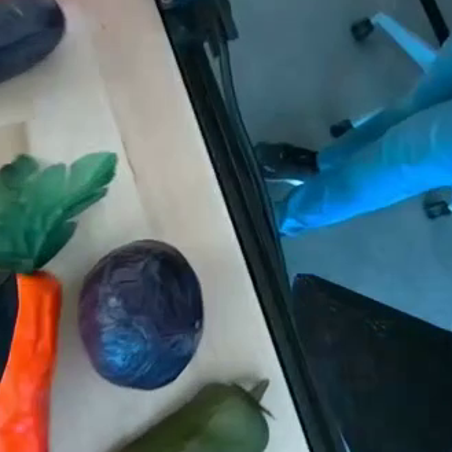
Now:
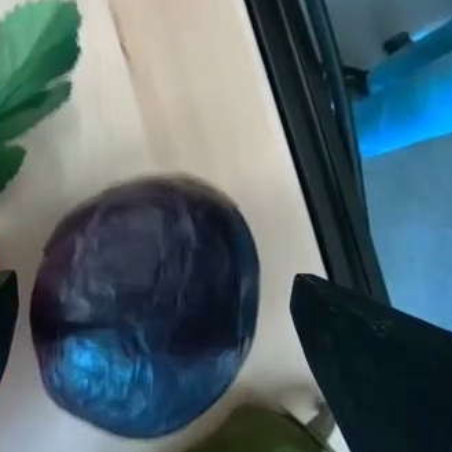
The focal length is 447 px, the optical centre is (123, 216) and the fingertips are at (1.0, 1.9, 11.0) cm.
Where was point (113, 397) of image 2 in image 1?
[129, 366]
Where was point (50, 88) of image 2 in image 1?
[97, 191]
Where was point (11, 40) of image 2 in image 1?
[85, 172]
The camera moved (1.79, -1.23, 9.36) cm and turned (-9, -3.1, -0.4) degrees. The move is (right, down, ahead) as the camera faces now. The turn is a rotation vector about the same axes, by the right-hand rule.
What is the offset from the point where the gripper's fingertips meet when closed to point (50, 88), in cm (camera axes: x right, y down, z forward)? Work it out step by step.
Same point in image 1: (97, 191)
Lens distortion: small
With the camera's turn undone = (97, 191) rotated by (9, 3.1, 0.4) degrees = (121, 119)
Parallax in x = 121 - 50 = 71 px
Pixels from centre = 121 - 123 = -2 px
Depth = (focal length · move right - pixels from centre · move ahead) / parallax = (447 · 1.79 - (-2) · 9.36) / 71 = (800.13 - (-18.72)) / 71 = 818.85 / 71 = 11.5 cm
Right of the camera = (x - centre x) · depth / focal length = (50 - 123) · 11.5 / 447 = -1.9 cm
Down from the camera = (y - centre y) · depth / focal length = (88 - 216) · 11.5 / 447 = -3.3 cm
From the fingertips = (right, down, depth) - fingertips = (-1.9, -3.3, 11.5) - (1.0, 1.9, 11.0) = (-2.9, -5.2, 0.5) cm
If I closed now, would that point be between the fingertips? no
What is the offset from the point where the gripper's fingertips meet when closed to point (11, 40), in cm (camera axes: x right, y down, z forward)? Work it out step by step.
Same point in image 1: (85, 172)
Lens distortion: small
With the camera's turn undone = (85, 172) rotated by (9, 3.1, 0.4) degrees = (109, 99)
Parallax in x = 109 - 11 = 98 px
Pixels from centre = 109 - 123 = -14 px
Depth = (focal length · move right - pixels from centre · move ahead) / parallax = (447 · 1.79 - (-14) · 9.36) / 98 = (800.13 - (-131.04)) / 98 = 931.17 / 98 = 9.5 cm
Right of the camera = (x - centre x) · depth / focal length = (11 - 123) · 9.5 / 447 = -2.4 cm
Down from the camera = (y - centre y) · depth / focal length = (40 - 216) · 9.5 / 447 = -3.7 cm
From the fingertips = (right, down, depth) - fingertips = (-2.4, -3.7, 9.5) - (1.0, 1.9, 11.0) = (-3.4, -5.6, -1.5) cm
If I closed now, would that point be between the fingertips? no
